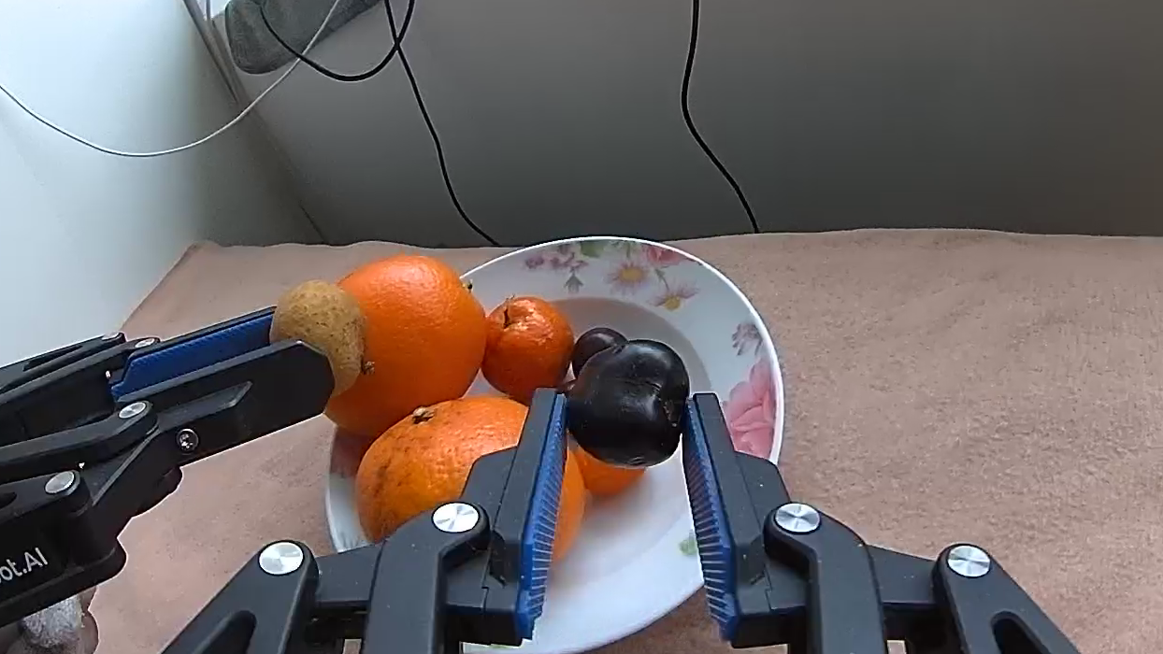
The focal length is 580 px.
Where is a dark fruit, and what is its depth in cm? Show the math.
Pixel: (626, 396)
Edge pixels: (613, 465), (638, 340)
Size in pixels = sqrt((638 - 613)**2 + (465 - 340)**2) = 127 px
True size ~ 2.6 cm
Distance from the camera = focal length * true size / size in pixels = 580 * 2.6 / 127 = 11.9 cm
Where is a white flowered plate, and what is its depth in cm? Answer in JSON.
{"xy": [632, 561], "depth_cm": 16.2}
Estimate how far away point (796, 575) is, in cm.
7.0
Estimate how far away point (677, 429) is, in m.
0.113
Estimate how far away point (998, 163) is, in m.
0.347
